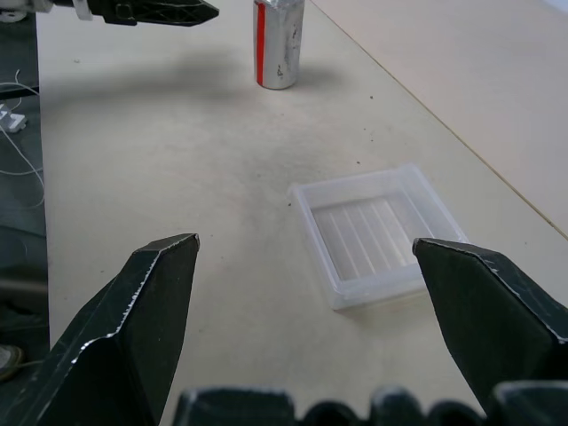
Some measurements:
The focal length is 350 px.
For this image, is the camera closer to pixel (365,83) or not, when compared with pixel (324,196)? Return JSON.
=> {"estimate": false}
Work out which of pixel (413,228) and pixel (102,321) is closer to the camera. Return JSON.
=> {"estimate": "pixel (102,321)"}
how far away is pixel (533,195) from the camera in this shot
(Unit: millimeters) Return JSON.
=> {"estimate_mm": 319}
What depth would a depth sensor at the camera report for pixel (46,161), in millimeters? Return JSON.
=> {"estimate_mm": 308}
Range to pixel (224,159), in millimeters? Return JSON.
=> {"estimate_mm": 325}
